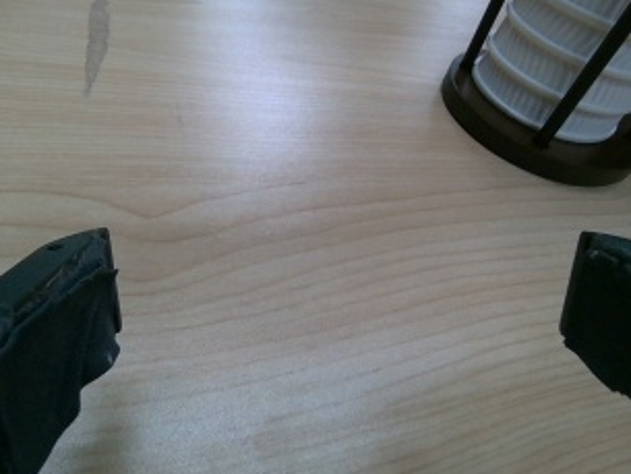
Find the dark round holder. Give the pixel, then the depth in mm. (528, 145), 211 mm
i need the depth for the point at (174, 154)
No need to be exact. Approximately 163 mm.
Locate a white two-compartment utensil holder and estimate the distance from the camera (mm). Not in frame.
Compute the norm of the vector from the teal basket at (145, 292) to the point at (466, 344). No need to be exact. Teal basket not visible.
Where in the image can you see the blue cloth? Blue cloth not found.
